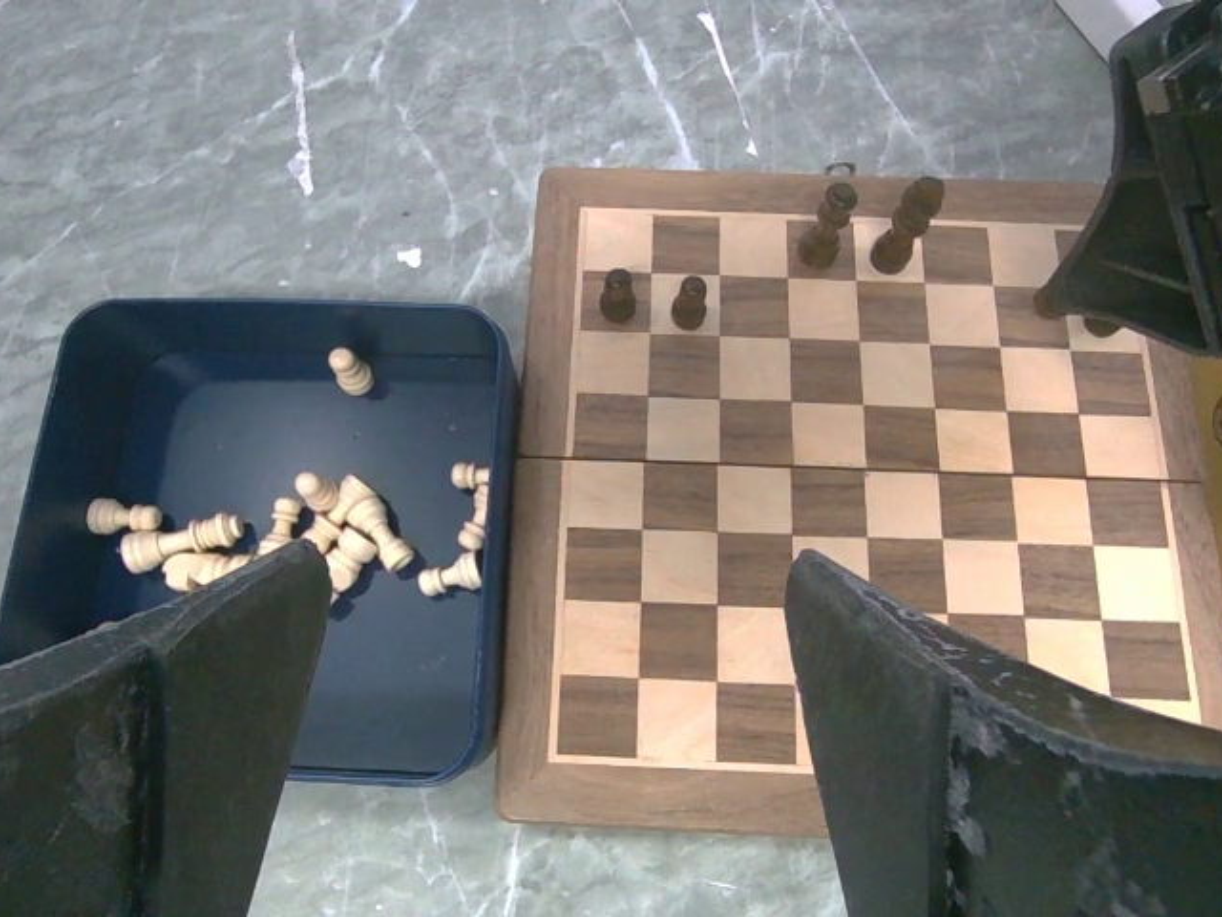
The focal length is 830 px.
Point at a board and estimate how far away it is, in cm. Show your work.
Location: (890, 425)
Opposite edges: (518, 496), (1205, 517)
Size in pixels = √((1205 - 518)² + (517 - 496)²) = 687 px
Physical size ≈ 28.4 cm
Distance from the camera = focal length · physical size / size in pixels = 830 · 28.4 / 687 = 34.3 cm
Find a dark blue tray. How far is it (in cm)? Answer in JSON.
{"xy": [199, 409], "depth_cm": 38.4}
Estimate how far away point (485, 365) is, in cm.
37.8
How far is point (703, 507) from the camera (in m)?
0.342
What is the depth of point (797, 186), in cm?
38.4
